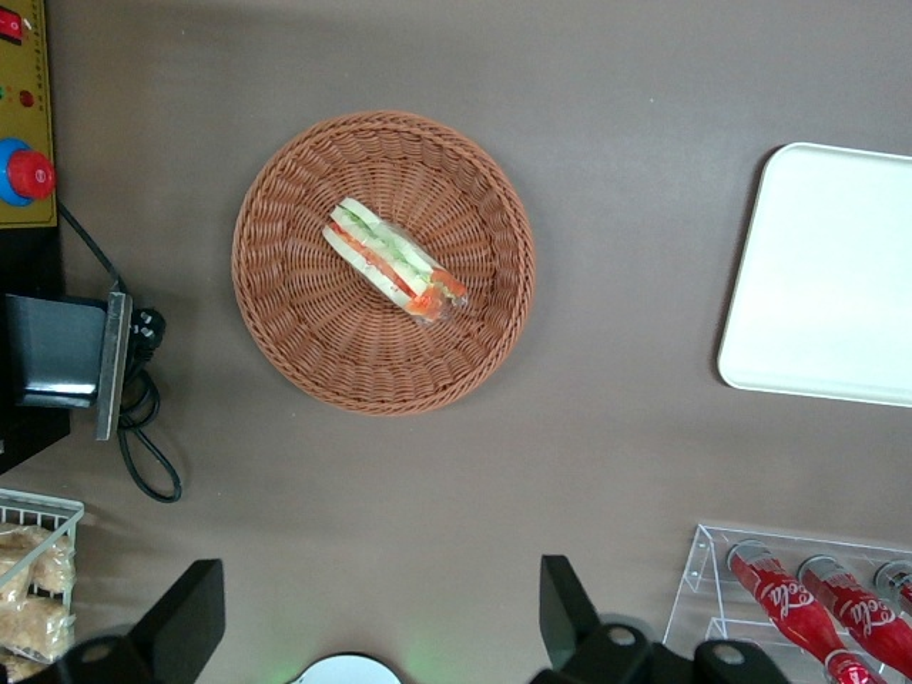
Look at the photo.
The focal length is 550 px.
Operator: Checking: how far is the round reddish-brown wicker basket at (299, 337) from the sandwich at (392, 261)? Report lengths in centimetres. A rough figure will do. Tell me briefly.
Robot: Roughly 15 cm.
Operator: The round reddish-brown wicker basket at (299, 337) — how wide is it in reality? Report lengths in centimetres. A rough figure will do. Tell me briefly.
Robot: Just about 30 cm.
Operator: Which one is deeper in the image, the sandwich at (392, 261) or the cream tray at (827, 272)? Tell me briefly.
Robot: Probably the cream tray.
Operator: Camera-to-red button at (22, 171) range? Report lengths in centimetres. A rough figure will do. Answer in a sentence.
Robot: It's roughly 50 cm from the lens.
